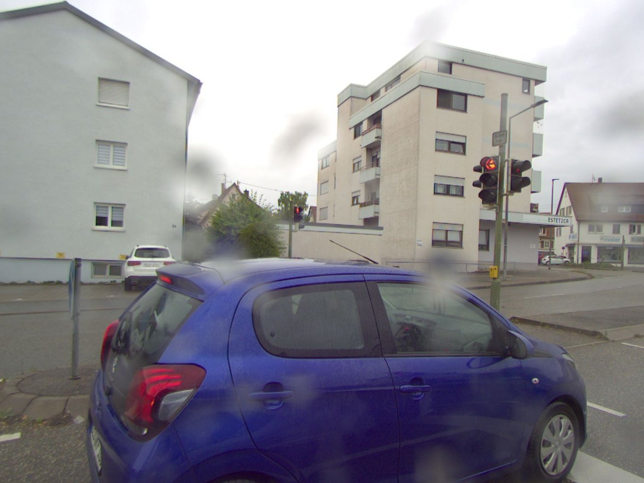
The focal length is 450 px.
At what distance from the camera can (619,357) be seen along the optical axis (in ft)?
21.9

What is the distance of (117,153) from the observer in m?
19.9

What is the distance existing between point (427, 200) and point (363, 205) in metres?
6.42

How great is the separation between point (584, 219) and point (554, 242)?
878 cm

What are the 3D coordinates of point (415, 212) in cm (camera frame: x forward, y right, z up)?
(2967, 611, 182)

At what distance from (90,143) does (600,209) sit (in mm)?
72902

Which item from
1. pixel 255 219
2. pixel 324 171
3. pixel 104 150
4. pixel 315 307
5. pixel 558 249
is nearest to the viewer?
pixel 315 307

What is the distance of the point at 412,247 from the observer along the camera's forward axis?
2957cm

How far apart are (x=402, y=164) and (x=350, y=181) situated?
328 inches

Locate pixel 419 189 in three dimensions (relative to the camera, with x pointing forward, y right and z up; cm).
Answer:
(2981, 637, 329)

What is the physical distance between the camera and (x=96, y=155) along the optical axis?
19.5 meters

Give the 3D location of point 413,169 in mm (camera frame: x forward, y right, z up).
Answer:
(29737, 5989, 4468)

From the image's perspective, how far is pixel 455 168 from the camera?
30844mm

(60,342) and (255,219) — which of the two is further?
(60,342)

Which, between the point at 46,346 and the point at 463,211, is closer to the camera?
the point at 46,346

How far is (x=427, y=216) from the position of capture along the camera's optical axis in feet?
98.2

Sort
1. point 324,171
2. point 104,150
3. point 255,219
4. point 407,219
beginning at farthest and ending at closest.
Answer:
point 324,171, point 407,219, point 104,150, point 255,219

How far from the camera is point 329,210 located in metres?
48.4

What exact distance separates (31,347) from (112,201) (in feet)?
22.1

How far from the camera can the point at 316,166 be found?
172 ft

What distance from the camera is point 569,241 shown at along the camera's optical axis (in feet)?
231

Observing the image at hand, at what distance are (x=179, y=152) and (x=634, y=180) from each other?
76408 mm
